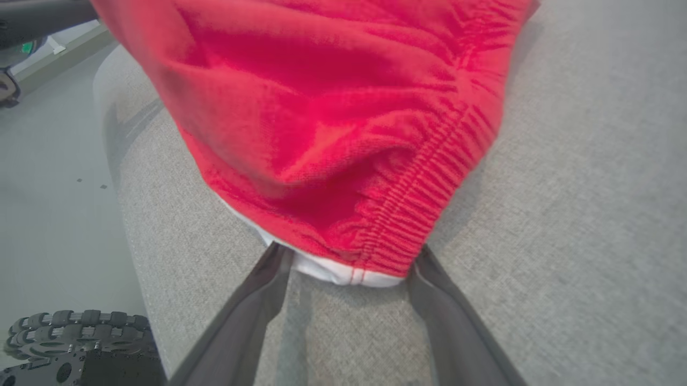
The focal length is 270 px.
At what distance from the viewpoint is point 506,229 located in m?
0.100

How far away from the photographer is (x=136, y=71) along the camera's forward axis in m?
0.313

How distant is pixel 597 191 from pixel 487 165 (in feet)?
0.132

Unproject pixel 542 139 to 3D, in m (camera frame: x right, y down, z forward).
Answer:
(0.090, -0.023, 0.116)

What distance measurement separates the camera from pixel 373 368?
9.0 cm

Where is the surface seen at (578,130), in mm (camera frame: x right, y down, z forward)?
(106, -27, 115)

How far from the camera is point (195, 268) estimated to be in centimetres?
14.0

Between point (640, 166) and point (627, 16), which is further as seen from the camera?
point (627, 16)

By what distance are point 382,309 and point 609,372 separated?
6.9cm

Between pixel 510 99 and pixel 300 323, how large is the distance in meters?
0.146

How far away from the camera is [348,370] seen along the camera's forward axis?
9.3cm

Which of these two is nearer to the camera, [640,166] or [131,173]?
[640,166]

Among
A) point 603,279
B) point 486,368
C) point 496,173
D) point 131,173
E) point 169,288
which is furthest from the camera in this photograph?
point 131,173

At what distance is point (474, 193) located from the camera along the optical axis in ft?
0.366

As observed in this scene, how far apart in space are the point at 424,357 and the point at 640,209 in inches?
3.73

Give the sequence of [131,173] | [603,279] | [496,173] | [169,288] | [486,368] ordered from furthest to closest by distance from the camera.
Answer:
[131,173], [169,288], [496,173], [603,279], [486,368]

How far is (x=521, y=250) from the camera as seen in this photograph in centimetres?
9.5

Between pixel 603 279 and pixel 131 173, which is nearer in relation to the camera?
pixel 603 279

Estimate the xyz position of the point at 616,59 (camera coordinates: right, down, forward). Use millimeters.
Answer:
(147, -71, 134)

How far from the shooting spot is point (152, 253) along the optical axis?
0.158 meters

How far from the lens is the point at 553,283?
0.087m

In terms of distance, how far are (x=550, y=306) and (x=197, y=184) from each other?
0.620ft
